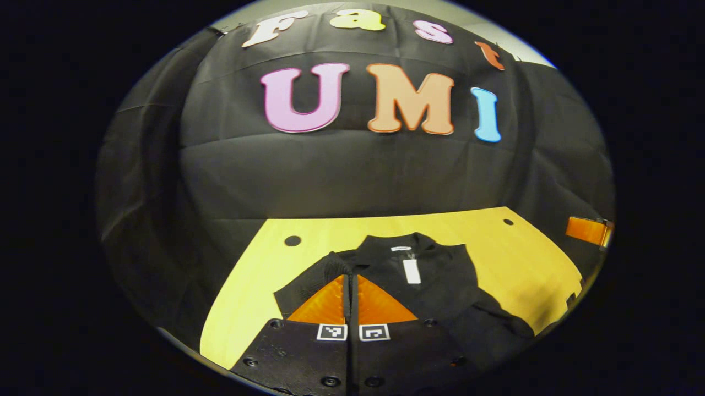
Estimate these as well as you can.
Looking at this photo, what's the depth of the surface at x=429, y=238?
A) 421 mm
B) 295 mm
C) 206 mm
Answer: A) 421 mm
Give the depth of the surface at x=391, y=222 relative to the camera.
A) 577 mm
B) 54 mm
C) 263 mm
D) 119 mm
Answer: A) 577 mm
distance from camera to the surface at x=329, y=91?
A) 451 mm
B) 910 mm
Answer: A) 451 mm
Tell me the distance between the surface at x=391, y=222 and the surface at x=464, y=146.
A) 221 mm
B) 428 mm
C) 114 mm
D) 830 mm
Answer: B) 428 mm
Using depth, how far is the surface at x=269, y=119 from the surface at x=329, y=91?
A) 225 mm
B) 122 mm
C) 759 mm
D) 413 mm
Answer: A) 225 mm
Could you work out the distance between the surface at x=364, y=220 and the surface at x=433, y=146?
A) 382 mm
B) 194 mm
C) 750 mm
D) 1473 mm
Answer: A) 382 mm
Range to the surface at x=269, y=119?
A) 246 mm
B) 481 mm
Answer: B) 481 mm
